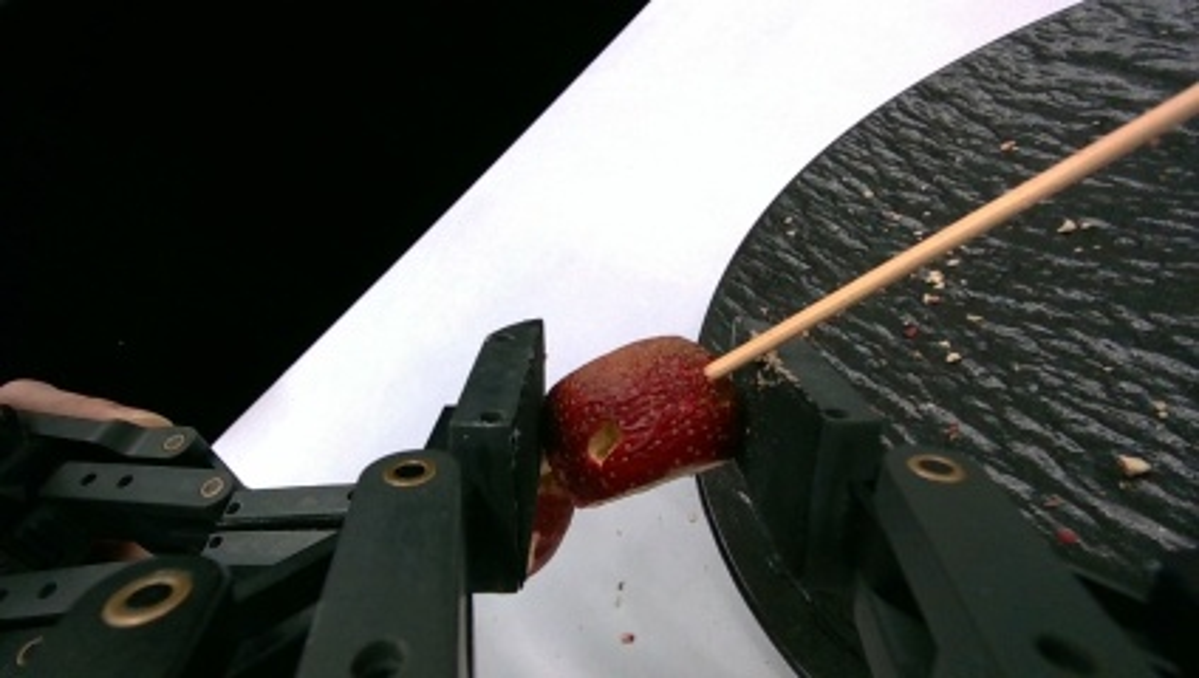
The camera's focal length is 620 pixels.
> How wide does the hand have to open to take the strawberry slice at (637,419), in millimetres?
30 millimetres.
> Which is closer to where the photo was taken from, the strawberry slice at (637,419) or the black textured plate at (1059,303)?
The strawberry slice.
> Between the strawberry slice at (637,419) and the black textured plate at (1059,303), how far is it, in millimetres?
109 millimetres.
